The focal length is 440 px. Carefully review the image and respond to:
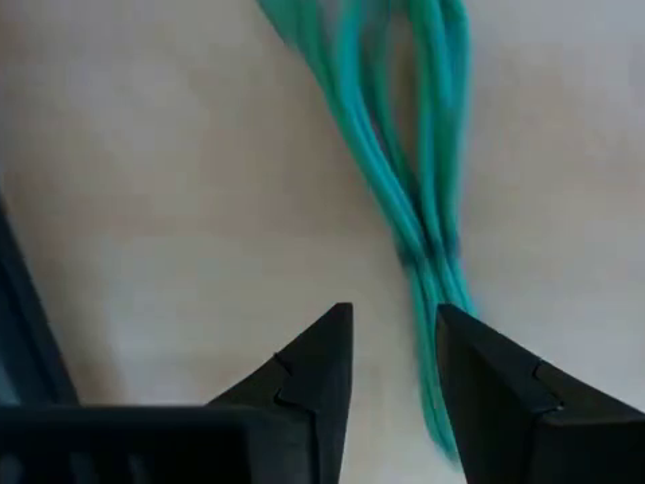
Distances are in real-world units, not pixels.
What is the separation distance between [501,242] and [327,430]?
0.273ft

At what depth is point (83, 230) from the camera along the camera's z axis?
0.139m

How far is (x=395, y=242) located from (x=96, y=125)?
0.297ft

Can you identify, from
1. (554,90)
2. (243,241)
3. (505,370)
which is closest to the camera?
(505,370)

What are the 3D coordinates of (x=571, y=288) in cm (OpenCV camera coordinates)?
(7.8, 1.5, 13.0)

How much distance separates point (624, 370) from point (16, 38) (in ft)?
0.682

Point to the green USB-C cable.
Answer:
[422, 162]

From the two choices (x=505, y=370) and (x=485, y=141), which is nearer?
(x=505, y=370)

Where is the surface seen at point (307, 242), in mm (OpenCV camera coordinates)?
(-4, 0, 133)

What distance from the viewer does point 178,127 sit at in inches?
4.78

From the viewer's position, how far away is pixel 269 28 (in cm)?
10.8

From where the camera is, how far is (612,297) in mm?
130

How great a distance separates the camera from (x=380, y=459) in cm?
17.3

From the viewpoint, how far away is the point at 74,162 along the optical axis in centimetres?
12.9

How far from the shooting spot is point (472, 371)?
0.077 m

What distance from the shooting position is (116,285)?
0.147 metres

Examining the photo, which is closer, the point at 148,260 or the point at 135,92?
the point at 135,92

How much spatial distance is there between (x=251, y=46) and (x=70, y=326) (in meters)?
0.115
